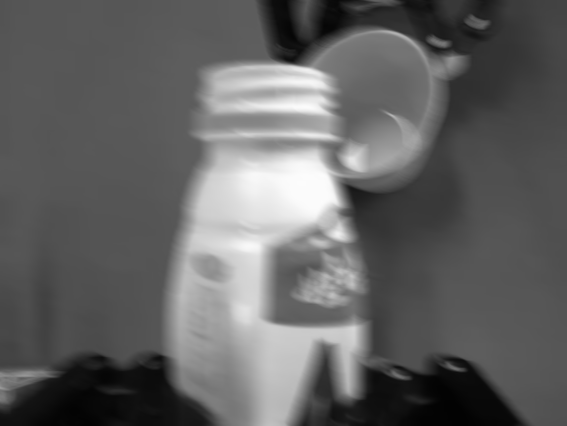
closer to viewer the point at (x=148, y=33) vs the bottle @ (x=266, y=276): The bottle @ (x=266, y=276).
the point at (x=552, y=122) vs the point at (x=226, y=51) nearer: The point at (x=552, y=122).
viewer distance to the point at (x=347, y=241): 9.2 centimeters.
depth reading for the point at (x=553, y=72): 21.2 centimeters.
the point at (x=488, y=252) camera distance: 21.2 centimeters.
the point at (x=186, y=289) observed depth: 9.4 centimeters.
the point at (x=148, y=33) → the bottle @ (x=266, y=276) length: 35.5 centimeters.
